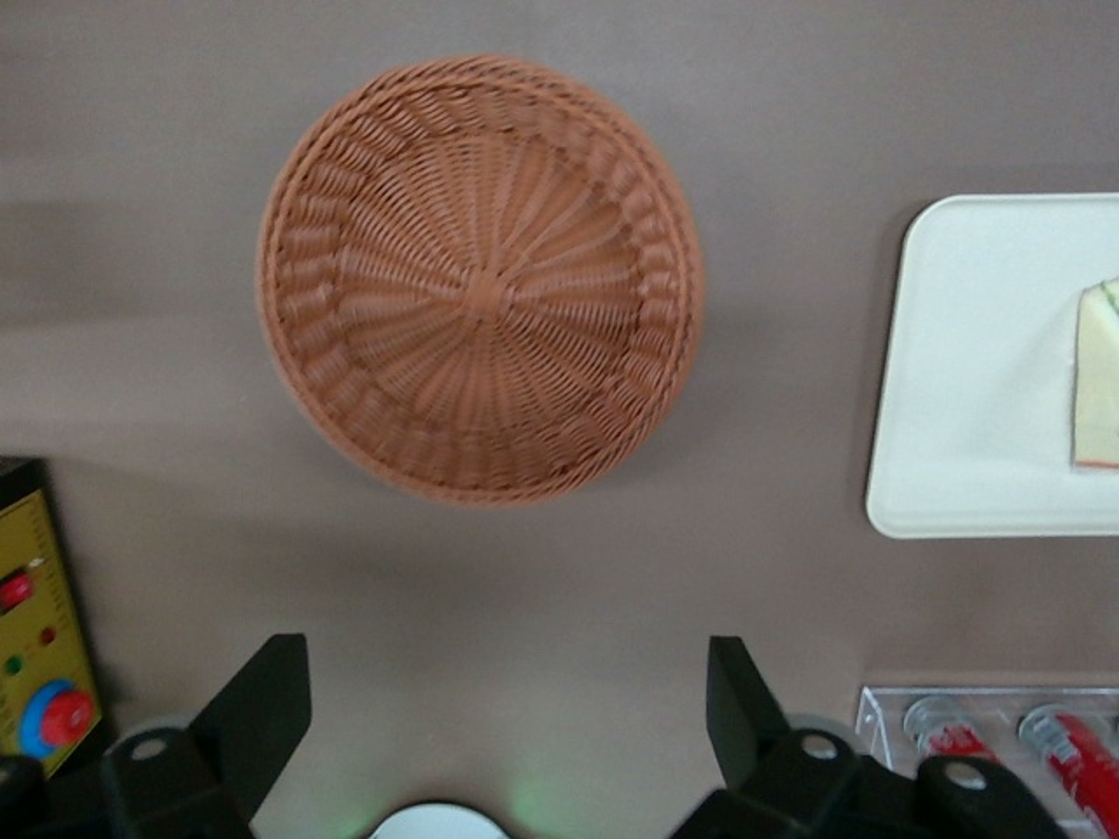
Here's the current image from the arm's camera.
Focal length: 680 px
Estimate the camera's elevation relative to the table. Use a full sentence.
The lens's height over the table is 50.1cm.
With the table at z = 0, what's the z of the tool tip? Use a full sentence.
The tool tip's height over the table is 36.5cm.
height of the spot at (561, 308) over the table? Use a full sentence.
Measured up from the table, the spot at (561, 308) is at 1.6cm.
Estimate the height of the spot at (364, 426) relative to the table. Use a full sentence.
Relative to the table, the height of the spot at (364, 426) is 3.9cm.
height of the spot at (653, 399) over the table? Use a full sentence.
Relative to the table, the height of the spot at (653, 399) is 5.9cm.
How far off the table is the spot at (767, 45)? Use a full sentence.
The spot at (767, 45) is 0.0cm above the table.
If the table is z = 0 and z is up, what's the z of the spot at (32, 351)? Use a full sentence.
Relative to the table, the height of the spot at (32, 351) is 0.0cm.
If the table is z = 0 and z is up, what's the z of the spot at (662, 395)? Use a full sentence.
Relative to the table, the height of the spot at (662, 395) is 6.2cm.
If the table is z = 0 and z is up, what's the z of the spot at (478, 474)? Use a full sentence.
Relative to the table, the height of the spot at (478, 474) is 4.2cm.
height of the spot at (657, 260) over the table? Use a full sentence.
Relative to the table, the height of the spot at (657, 260) is 4.0cm.
